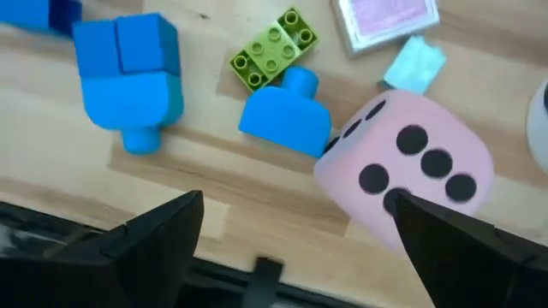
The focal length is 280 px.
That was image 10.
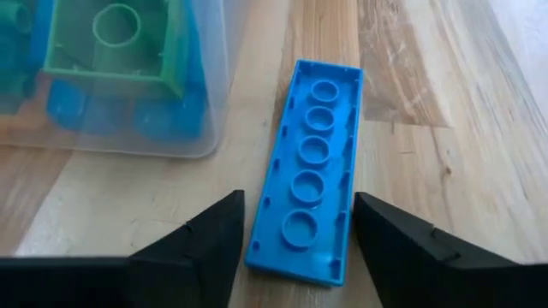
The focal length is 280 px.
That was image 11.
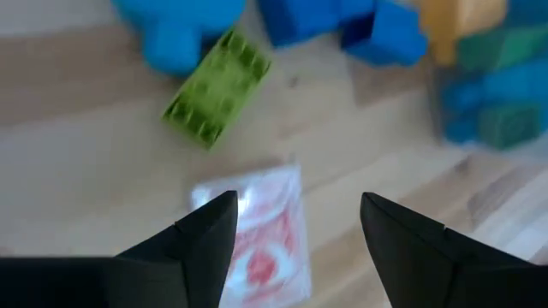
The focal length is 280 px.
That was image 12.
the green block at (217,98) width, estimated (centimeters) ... 3.2
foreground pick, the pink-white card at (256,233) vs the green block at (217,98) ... green block
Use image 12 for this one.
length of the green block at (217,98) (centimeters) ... 6.3
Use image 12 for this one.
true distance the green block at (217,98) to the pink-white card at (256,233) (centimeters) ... 9.4
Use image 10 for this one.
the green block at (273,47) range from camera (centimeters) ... 20.3
